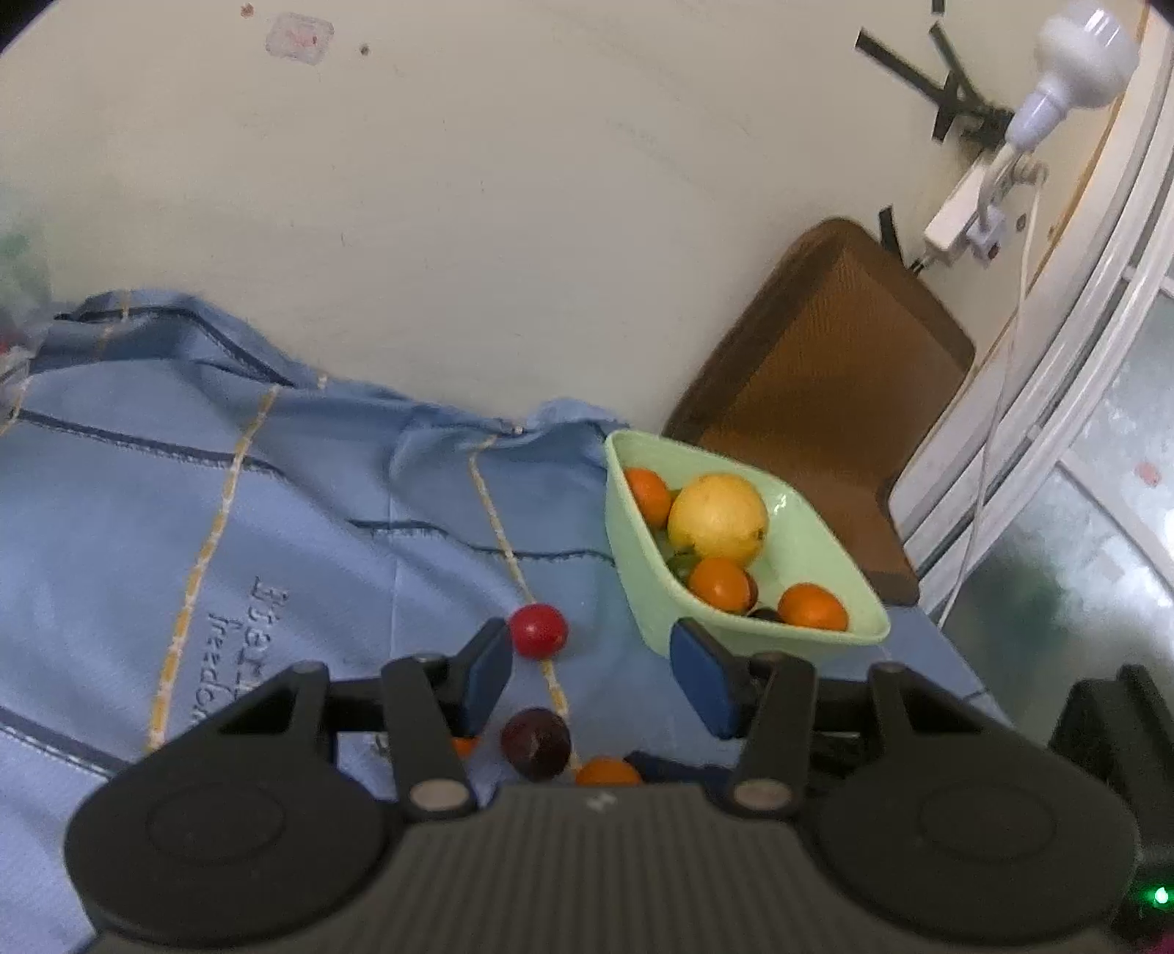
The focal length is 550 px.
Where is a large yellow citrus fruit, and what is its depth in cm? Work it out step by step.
Pixel: (719, 514)
Opposite edges: (672, 505), (767, 526)
Size in pixels = √((767 − 672)² + (526 − 505)²) = 97 px
Physical size ≈ 5.9 cm
Distance = focal length × physical size / size in pixels = 550 × 5.9 / 97 = 33.5 cm
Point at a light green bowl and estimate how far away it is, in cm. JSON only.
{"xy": [800, 551], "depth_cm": 38.2}
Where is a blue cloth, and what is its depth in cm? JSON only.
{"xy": [356, 551], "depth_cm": 22.8}
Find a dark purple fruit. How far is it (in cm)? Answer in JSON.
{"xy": [536, 740], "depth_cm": 17.7}
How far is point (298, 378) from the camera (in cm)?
29.3
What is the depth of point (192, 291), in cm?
23.9
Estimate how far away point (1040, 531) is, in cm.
49.6
